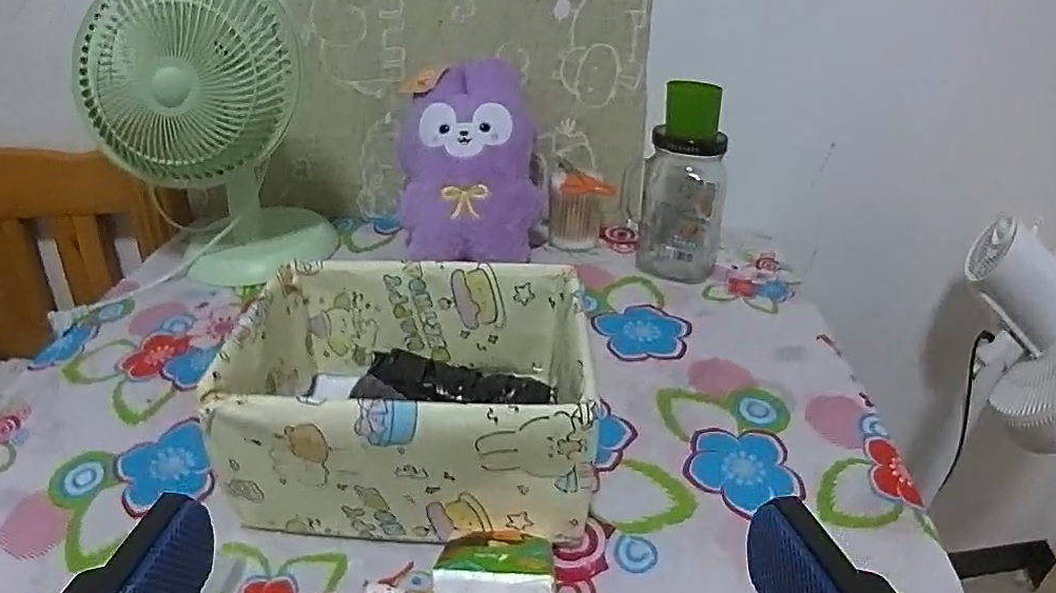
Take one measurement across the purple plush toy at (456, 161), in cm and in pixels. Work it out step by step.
Real span ≈ 13.1 cm
Edge pixels: (399, 164), (531, 158)
Apparent span = sqrt((531 - 399)^2 + (164 - 158)^2) = 132 px
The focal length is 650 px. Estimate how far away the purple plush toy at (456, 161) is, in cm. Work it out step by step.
Distance = focal length * real span / apparent span = 650 * 13.1 / 132 = 64.5 cm
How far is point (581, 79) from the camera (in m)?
0.67
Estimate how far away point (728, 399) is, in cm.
44.8
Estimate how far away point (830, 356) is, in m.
0.49
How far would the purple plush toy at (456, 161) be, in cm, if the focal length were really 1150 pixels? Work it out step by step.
Distance = focal length * real span / apparent span = 1150 * 13.1 / 132 = 114.1 cm
